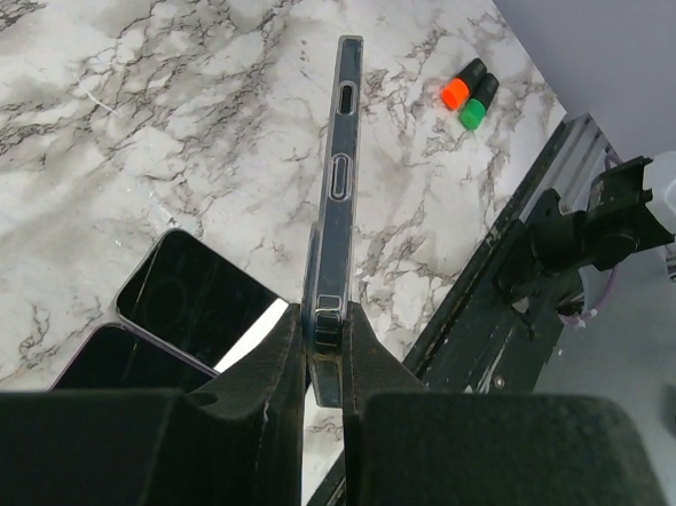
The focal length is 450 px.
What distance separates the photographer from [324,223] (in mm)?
137

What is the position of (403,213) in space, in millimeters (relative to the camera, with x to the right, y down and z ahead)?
(65, -39, 439)

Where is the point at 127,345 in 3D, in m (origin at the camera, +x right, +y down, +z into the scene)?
(-0.128, 0.056, 0.274)

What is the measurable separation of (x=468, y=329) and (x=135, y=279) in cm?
30.9

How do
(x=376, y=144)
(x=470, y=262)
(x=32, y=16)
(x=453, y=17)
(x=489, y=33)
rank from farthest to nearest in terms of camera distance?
1. (x=489, y=33)
2. (x=453, y=17)
3. (x=470, y=262)
4. (x=376, y=144)
5. (x=32, y=16)

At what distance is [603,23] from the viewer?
24.17 inches

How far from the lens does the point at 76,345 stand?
0.266 meters

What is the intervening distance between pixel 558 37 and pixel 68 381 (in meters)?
0.739

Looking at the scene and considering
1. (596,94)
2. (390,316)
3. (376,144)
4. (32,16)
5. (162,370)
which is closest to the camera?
(162,370)

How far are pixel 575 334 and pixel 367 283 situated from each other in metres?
0.310

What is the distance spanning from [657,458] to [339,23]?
0.655 meters

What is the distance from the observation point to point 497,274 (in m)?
0.485

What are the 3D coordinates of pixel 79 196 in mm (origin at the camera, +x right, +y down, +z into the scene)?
(-165, -36, 288)

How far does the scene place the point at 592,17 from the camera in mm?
617

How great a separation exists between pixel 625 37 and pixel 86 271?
718 millimetres

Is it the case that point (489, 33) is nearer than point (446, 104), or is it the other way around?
point (446, 104)

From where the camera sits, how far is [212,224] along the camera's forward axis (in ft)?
1.088

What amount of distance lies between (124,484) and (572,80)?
805 mm

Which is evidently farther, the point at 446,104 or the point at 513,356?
the point at 446,104

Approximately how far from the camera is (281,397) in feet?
0.243

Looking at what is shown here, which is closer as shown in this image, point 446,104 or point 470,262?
point 470,262

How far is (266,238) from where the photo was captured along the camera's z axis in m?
0.352

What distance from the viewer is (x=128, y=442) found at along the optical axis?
0.103 ft
